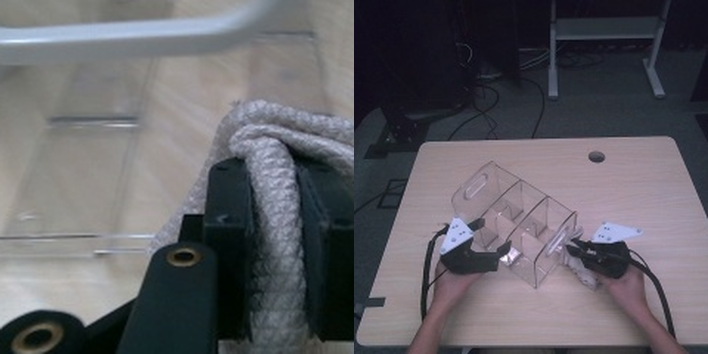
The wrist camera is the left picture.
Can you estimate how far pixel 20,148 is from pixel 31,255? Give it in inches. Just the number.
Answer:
2.6
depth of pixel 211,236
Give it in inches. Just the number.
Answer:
2.9
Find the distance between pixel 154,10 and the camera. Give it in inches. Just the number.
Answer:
11.7
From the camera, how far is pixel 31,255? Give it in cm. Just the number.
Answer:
17.2
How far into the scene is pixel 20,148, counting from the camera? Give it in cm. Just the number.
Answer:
21.6
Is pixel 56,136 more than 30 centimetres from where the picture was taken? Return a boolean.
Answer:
False
